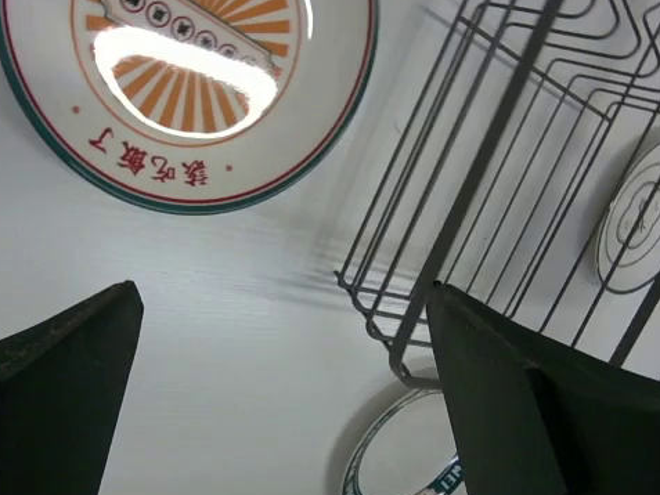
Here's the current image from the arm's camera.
Question: Is the spot at pixel [592, 362] or the spot at pixel [484, 257] the nearer one? Tell me briefly.
Answer: Closer: the spot at pixel [592, 362]

Question: Is the spot at pixel [657, 440] or the spot at pixel [471, 257] the nearer one? Tell me briefly.
Answer: Closer: the spot at pixel [657, 440]

Question: Is the spot at pixel [17, 421] or the spot at pixel [143, 479] the nearer one? Tell me briefly.
Answer: Closer: the spot at pixel [17, 421]

Question: Estimate the distance that separates the spot at pixel [17, 421] and the spot at pixel [592, 362]. Report lengths in cm. Tell me briefly.
Answer: Looks like 9.4 cm.

Question: How far is the spot at pixel [399, 162] from where the picture was taken? Report lengths in cm. Tell me briefly.
Answer: Its depth is about 38.8 cm.

Question: How long would a straight line from the spot at pixel [399, 162] to the spot at pixel [143, 479] be? Report lengths in cm. Tell me briefly.
Answer: Straight line: 28.9 cm.

